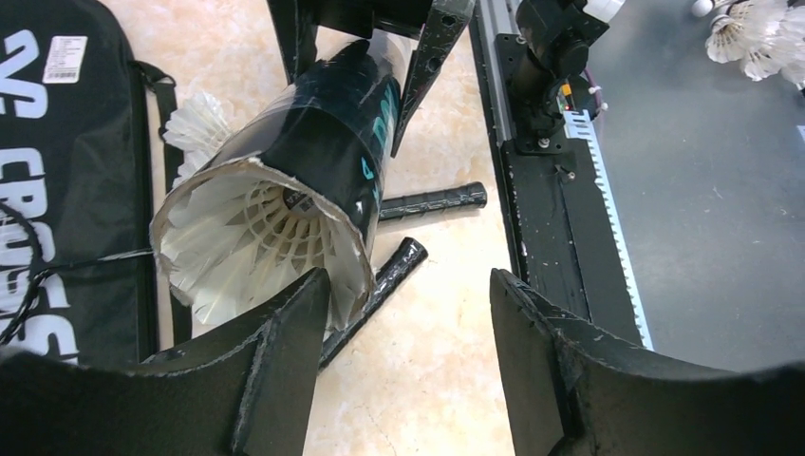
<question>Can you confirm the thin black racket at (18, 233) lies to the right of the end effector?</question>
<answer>No.</answer>
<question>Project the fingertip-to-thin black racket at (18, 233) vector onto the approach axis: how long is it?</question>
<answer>148 millimetres or so.</answer>
